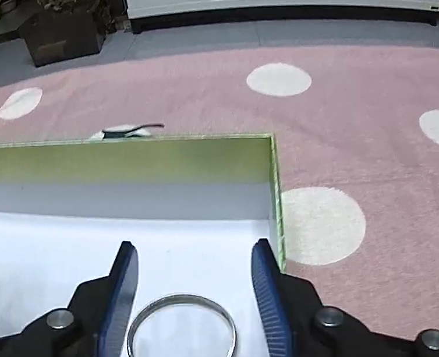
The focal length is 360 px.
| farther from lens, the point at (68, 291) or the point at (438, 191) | The point at (438, 191). |
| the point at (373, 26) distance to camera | 159.5 cm. |
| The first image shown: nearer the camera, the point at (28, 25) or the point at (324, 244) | The point at (324, 244). |
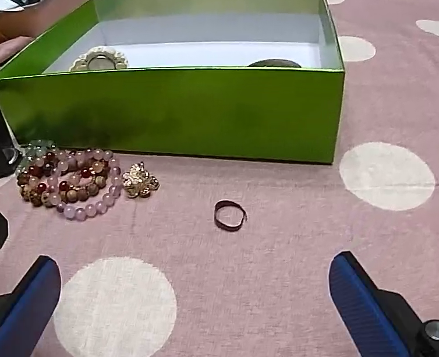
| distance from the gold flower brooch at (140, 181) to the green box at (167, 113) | 4.9 cm. |
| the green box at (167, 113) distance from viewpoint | 23.8 cm. |
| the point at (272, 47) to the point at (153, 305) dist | 30.5 cm. |
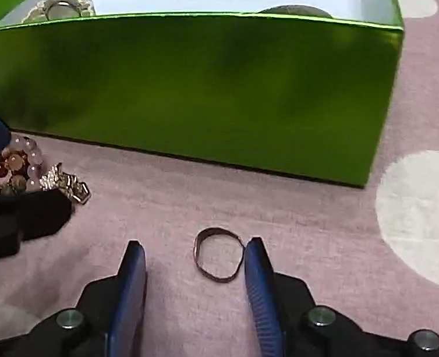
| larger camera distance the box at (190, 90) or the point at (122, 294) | The box at (190, 90). |
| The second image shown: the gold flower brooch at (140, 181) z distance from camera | 23.6 cm. |
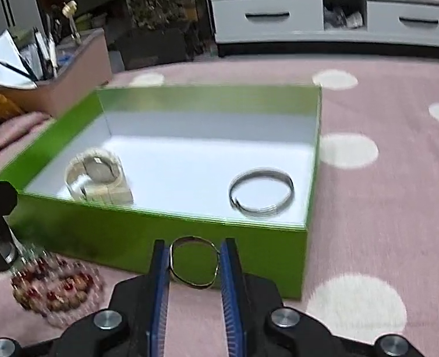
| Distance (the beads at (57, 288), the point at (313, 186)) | 21.2 cm. |
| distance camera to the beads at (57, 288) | 26.0 cm. |
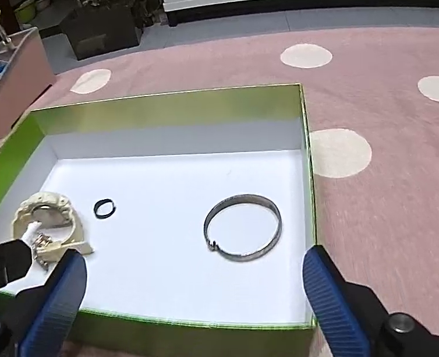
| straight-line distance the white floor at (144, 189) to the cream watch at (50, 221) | 9.3 cm. |
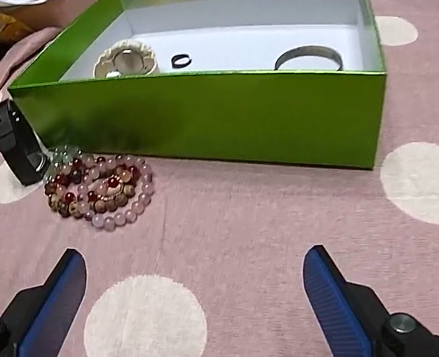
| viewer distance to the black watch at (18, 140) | 25.2 cm. |
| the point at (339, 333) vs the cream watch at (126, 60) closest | The point at (339, 333). |
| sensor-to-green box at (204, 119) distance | 22.2 cm. |
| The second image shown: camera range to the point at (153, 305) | 18.4 cm. |
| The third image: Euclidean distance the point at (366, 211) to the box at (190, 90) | 8.4 cm. |
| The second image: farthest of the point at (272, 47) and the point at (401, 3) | The point at (401, 3). |
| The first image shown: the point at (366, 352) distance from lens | 6.7 cm. |
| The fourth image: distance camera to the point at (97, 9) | 322.4 cm. |
